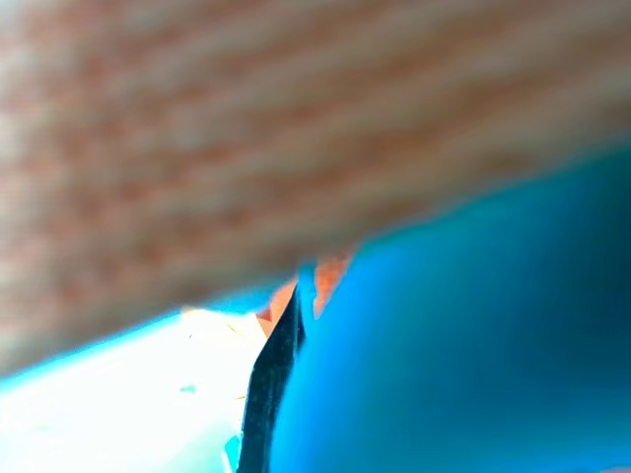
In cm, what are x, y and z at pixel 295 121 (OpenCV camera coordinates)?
(-0.2, -1.8, 6.1)

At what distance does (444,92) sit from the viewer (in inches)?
2.50

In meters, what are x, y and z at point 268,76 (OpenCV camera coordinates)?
(-0.007, -0.028, 0.068)

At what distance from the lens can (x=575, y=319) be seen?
45mm

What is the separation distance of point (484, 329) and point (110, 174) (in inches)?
2.34

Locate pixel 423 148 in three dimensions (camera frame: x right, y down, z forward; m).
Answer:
(0.018, -0.014, 0.062)

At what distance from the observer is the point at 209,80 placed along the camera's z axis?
75mm

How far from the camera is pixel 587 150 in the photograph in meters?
0.046

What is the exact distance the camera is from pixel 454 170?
0.060m

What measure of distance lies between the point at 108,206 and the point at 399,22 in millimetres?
56

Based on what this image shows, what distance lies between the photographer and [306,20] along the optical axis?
0.061 meters

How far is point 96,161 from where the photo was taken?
0.201ft

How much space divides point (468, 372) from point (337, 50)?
54 mm

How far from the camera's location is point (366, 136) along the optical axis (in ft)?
0.206

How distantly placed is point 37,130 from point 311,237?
0.045 meters

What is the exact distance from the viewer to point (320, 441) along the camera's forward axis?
4.9 centimetres

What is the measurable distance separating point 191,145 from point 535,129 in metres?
0.054

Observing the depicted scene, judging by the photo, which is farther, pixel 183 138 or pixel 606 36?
pixel 183 138

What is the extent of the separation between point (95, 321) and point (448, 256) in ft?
0.170

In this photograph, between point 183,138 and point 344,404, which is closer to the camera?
point 344,404
